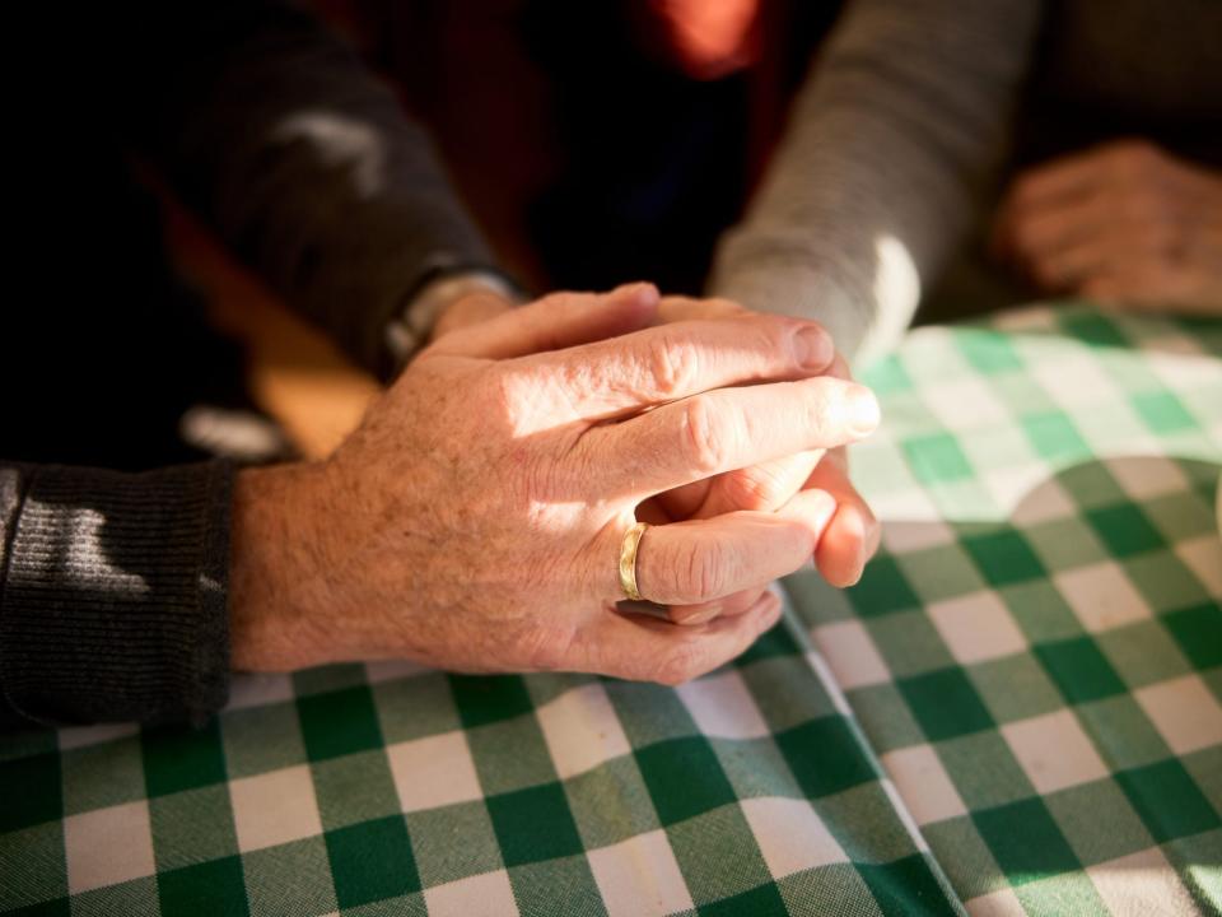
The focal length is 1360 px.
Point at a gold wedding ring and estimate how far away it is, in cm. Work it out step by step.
Pixel: (630, 561)
Edges: (628, 596), (634, 525)
Size in the image = √((634 − 628)² + (596 − 525)²) = 71 px
Real size ≈ 2.1 cm
Depth = focal length × real size ÷ size in the image = 1360 × 2.1 ÷ 71 = 40.2 cm
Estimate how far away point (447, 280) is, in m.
0.542
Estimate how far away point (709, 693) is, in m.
0.428
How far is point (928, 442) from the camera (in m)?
0.490
